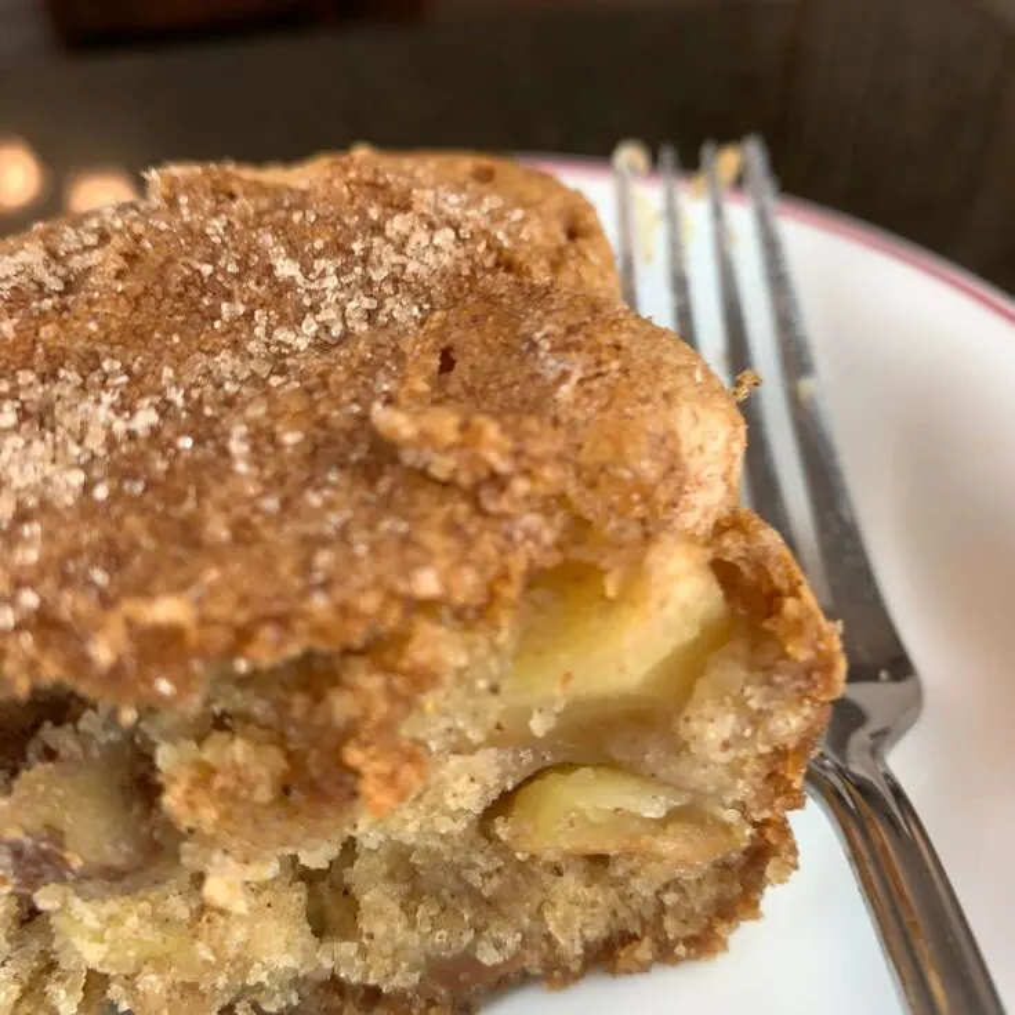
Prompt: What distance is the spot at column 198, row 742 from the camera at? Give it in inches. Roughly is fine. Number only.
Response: 5

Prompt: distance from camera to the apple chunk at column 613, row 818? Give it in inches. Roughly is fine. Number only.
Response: 5

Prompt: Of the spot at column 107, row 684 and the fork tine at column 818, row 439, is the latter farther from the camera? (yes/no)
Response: Yes.

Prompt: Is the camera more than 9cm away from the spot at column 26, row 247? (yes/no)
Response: Yes.

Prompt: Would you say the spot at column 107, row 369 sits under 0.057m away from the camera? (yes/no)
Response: No.

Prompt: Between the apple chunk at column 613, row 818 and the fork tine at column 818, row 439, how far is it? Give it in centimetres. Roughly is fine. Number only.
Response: 5

